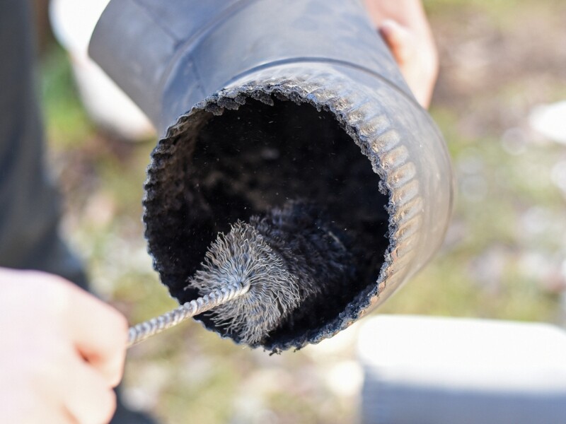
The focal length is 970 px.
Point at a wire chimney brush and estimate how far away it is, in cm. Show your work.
Pixel: (264, 273)
Opposite edges: (129, 345), (343, 232)
Span in pixels = √((343 − 129)² + (345 − 232)²) = 242 px
Physical span ≈ 11.8 cm
Depth = focal length × physical span / span in pixels = 970 × 11.8 / 242 = 47.3 cm
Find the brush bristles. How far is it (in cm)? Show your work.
Pixel: (253, 273)
Opposite edges: (226, 234), (267, 333)
Span in pixels = √((267 − 226)² + (333 − 234)²) = 107 px
Physical span ≈ 5.2 cm
Depth = focal length × physical span / span in pixels = 970 × 5.2 / 107 = 47.1 cm
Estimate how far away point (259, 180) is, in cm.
49.0
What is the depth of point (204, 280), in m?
0.47
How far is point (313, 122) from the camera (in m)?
0.47
